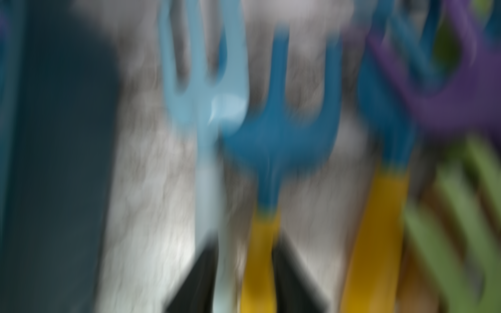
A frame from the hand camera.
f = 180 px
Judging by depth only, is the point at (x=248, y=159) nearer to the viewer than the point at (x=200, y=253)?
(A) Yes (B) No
(B) No
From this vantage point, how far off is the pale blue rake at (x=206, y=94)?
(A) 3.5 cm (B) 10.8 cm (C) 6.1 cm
(B) 10.8 cm
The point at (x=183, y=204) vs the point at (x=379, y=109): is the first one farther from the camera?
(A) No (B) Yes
(B) Yes
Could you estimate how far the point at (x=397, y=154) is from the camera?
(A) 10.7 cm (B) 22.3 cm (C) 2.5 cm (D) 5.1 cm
(A) 10.7 cm
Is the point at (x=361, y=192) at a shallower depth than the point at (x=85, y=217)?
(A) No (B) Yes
(A) No
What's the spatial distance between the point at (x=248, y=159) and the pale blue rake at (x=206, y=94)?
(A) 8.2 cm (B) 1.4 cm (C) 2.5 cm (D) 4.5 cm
(D) 4.5 cm
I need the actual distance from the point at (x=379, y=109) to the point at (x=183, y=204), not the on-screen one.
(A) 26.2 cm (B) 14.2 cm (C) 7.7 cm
(B) 14.2 cm
